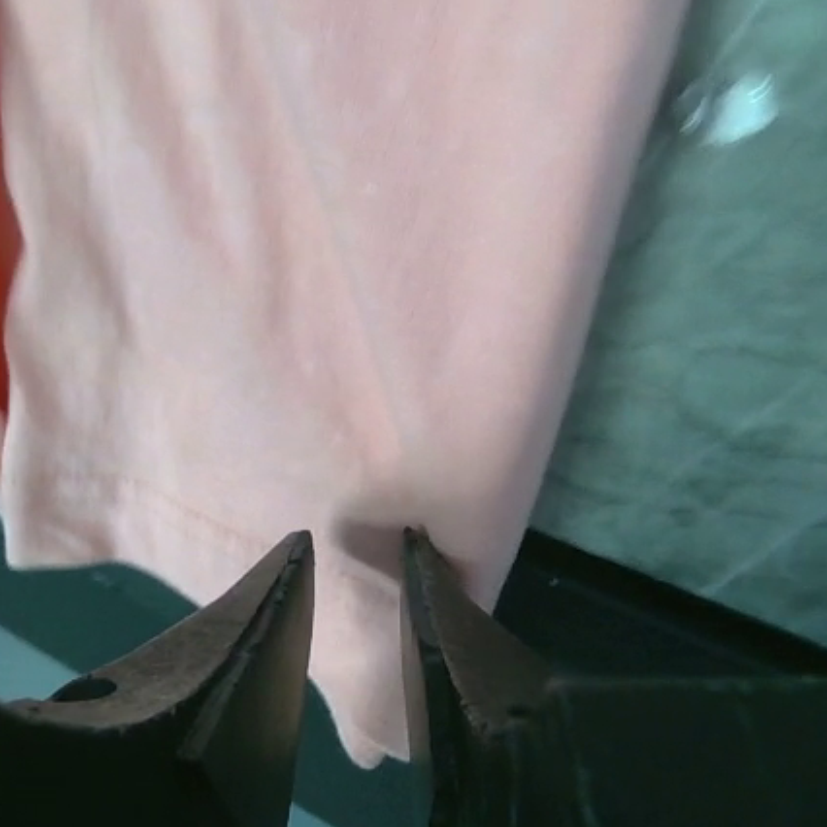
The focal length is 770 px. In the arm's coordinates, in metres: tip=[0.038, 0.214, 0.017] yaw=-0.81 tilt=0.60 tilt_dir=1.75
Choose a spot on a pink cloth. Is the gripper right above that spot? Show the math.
Pink cloth: at (282, 263)
Spot straight below the gripper: (359, 548)
Error right in the image ≈ -0.015 m
Error up in the image ≈ 0.055 m
Image right, in the arm's axes = (cos(yaw), sin(yaw)) = (cos(-0.81), sin(-0.81)) = (0.689, -0.724)
Image up, in the arm's axes = (-sin(yaw), cos(yaw)) = (0.724, 0.689)
Move = error right · image right + error up · image up = -0.015 · (0.689, -0.724) + 0.055 · (0.724, 0.689) = (0.029, 0.049) m
Goal = tip + move = (0.038, 0.214) + (0.029, 0.049) = (0.067, 0.263) m
Distance to move = √(0.029² + 0.049²) = 0.057 m
Lined up (within 0.02 m)? 0.057 ≥ 0.02, so no
